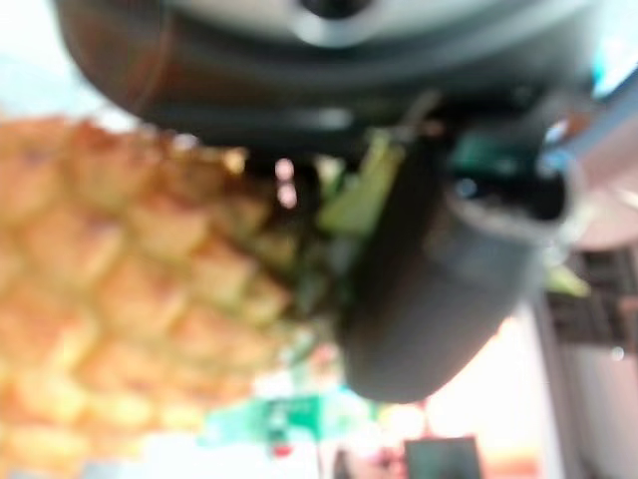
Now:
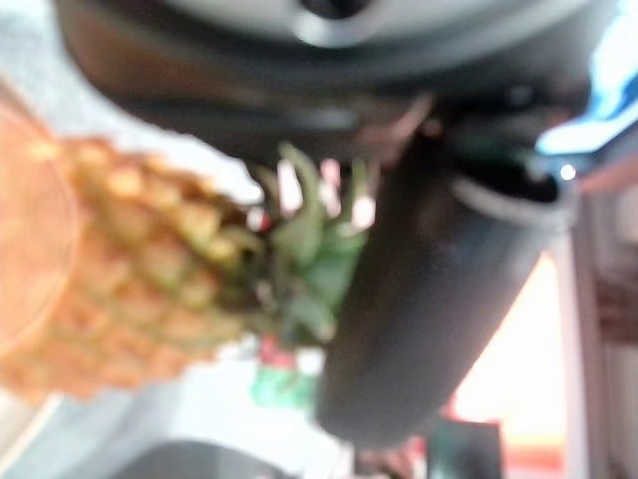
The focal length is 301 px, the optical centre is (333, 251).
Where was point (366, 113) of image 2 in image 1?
on the gripper
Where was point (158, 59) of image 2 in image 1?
on the gripper
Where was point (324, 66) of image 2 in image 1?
on the gripper
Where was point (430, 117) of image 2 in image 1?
on the gripper
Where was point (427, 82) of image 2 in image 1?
on the gripper
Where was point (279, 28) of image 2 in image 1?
on the gripper
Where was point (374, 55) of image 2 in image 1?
on the gripper
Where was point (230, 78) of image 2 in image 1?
on the gripper
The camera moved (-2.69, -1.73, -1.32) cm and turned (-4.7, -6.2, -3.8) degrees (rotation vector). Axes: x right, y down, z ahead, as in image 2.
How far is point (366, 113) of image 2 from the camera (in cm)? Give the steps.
In image 1: it moves with the camera, so can't triangulate
Estimated depth ≈ 5.0 cm
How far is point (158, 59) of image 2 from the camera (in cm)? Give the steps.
In image 1: it moves with the camera, so can't triangulate
Estimated depth ≈ 4.4 cm
